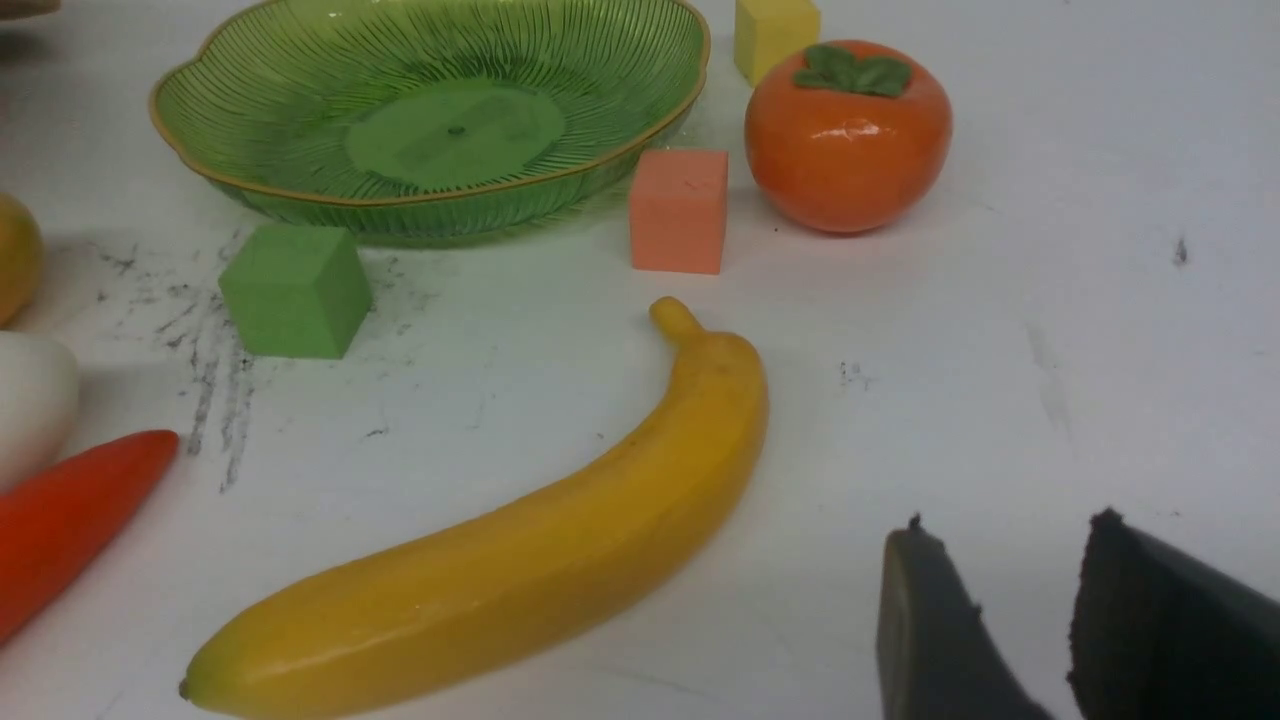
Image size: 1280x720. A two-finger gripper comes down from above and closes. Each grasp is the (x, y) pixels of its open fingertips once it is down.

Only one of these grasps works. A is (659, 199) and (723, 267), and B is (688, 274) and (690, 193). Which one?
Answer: B

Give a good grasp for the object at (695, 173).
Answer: [[613, 242], [747, 235]]

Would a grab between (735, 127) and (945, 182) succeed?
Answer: Yes

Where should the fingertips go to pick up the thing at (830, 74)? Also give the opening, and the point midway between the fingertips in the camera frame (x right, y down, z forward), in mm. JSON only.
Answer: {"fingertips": [[728, 144], [964, 154]], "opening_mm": 90, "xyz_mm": [72, -88, 354]}

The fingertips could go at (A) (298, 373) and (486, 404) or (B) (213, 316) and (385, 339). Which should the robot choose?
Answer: B

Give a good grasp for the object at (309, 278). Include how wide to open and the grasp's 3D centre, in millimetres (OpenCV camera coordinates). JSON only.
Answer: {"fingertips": [[198, 320], [415, 301]], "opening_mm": 79, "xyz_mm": [-130, -24, 336]}

